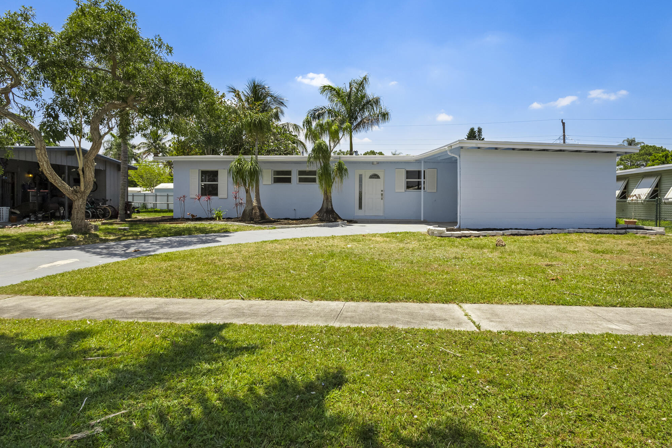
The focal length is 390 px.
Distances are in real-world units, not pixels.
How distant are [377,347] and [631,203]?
72.1 ft

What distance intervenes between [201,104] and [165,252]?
263 inches

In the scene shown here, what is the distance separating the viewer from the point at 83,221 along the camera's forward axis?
1256cm

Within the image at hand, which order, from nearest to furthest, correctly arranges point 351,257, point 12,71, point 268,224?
point 351,257, point 12,71, point 268,224

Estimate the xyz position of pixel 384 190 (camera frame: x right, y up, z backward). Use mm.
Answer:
(2195, 1543, -17355)

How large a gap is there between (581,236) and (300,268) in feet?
30.3

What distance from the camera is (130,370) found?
9.90 ft

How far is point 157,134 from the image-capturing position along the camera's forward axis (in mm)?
14234

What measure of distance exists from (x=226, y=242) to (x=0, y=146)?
8814 mm

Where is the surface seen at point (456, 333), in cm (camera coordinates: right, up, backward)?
(115, -104, -367)

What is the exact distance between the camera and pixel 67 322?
4.21 m

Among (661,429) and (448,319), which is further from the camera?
(448,319)

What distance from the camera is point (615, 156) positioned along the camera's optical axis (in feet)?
43.3

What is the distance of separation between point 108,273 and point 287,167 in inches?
457

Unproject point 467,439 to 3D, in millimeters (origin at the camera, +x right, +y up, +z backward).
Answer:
(725, -1178, -2118)

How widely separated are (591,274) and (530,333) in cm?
361

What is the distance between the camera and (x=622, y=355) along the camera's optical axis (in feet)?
10.3

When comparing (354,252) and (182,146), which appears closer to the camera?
(354,252)

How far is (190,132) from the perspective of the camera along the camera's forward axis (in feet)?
47.9

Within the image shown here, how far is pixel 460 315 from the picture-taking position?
4273 millimetres

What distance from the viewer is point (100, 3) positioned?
12.0 metres

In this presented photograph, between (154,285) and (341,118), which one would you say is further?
(341,118)

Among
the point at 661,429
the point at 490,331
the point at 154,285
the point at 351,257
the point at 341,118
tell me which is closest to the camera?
the point at 661,429
